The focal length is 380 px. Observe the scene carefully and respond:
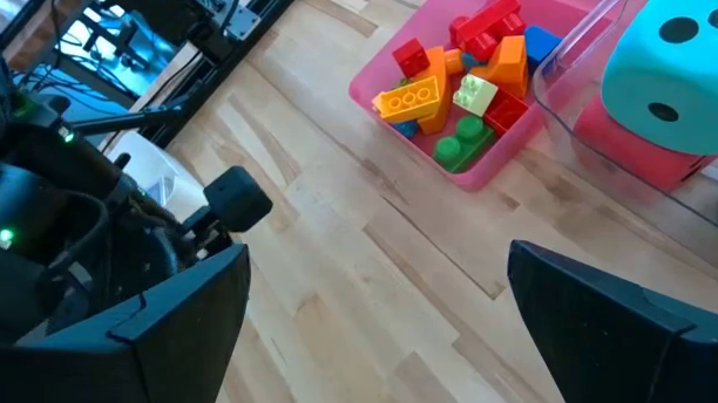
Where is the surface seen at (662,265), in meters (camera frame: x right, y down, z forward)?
(0.247, 0.052, 0.312)

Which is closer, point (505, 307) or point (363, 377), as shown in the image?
point (505, 307)

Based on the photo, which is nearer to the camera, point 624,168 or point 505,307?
point 624,168

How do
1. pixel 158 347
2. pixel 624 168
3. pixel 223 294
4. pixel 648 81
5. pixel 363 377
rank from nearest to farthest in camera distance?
pixel 158 347, pixel 223 294, pixel 648 81, pixel 624 168, pixel 363 377

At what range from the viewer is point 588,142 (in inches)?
12.32

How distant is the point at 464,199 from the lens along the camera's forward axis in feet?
1.32

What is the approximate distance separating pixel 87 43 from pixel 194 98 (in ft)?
8.65

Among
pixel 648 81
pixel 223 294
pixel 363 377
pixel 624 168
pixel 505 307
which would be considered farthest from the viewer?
pixel 363 377

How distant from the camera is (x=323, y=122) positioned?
1.738ft

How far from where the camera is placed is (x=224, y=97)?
653 millimetres

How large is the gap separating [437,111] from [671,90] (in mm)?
218

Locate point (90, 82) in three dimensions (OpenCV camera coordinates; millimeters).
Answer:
(-1067, -474, 1485)

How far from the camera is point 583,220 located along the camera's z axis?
348 mm

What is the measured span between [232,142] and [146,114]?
0.534 feet

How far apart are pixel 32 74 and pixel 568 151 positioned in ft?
5.75

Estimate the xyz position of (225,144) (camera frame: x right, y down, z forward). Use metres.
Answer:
(-0.214, -0.091, 0.607)

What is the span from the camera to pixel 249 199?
28.8 cm

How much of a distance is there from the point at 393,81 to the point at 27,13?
5.022ft

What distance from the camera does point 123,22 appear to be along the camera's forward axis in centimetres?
260.2

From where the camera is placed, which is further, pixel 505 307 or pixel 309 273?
pixel 309 273

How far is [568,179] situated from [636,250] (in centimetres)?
8.2

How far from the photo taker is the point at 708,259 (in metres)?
0.30

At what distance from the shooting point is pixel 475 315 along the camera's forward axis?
1.181 ft
